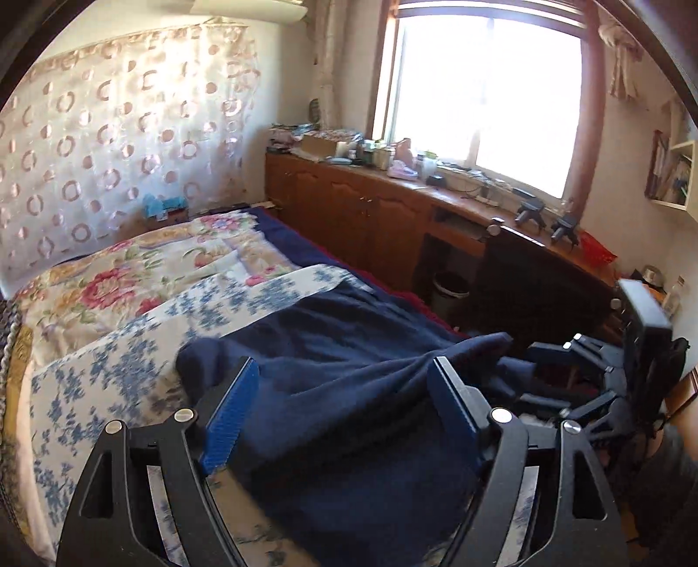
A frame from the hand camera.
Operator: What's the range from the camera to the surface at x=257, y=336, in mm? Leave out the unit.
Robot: 316
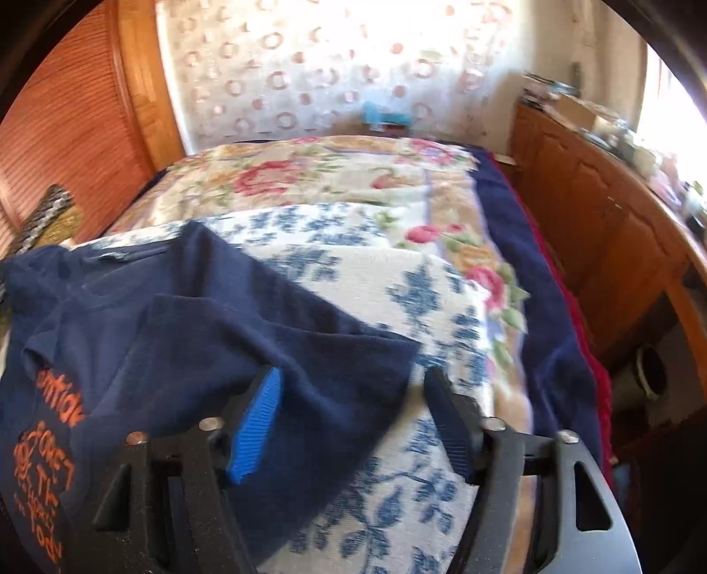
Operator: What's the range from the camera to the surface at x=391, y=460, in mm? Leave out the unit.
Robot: 103
